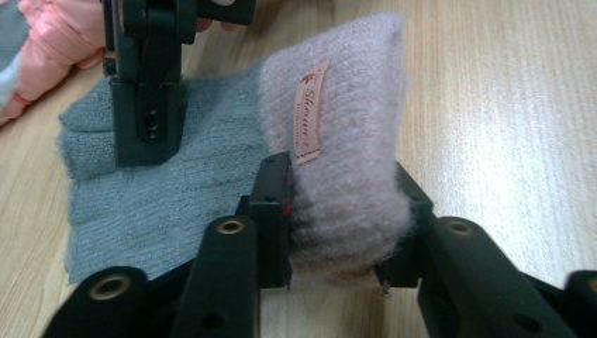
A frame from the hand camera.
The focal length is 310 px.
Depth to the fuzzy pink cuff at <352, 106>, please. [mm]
Roughly 83 millimetres from the viewpoint.
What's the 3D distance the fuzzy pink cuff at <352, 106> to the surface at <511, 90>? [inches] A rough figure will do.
My estimate is 3 inches.
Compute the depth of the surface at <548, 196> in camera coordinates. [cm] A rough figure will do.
Roughly 11 centimetres.
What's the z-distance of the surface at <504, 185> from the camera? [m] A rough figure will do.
It's about 0.11 metres away.
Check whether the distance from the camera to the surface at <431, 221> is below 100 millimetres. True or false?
True.
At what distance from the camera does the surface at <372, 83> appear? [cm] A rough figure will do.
Looks like 8 centimetres.
